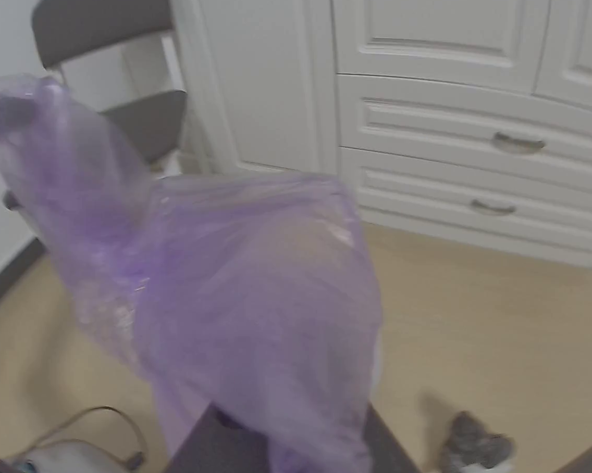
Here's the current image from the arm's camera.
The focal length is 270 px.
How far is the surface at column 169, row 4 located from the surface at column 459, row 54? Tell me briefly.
I get 67.7 centimeters.
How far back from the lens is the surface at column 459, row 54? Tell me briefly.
Roughly 37.6 centimeters.
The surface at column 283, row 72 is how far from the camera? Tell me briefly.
The surface at column 283, row 72 sits about 54.5 centimeters away.
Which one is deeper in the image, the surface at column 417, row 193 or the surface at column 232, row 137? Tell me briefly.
The surface at column 232, row 137, by depth.
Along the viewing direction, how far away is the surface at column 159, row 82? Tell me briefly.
It's 71.0 centimeters away.
